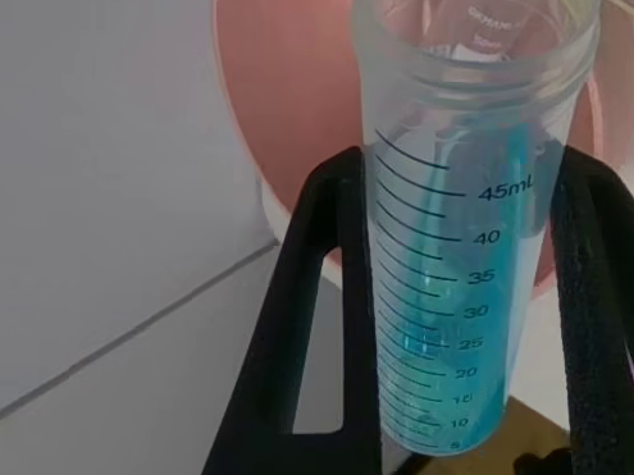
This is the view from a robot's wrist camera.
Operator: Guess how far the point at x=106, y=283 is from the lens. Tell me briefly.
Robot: Roughly 39.5 centimeters.
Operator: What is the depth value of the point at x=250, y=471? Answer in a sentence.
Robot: The depth is 7.9 centimeters.
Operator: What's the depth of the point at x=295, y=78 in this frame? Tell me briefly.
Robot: 30.5 centimeters or so.
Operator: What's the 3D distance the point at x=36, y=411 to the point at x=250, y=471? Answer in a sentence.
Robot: My estimate is 34.7 centimeters.
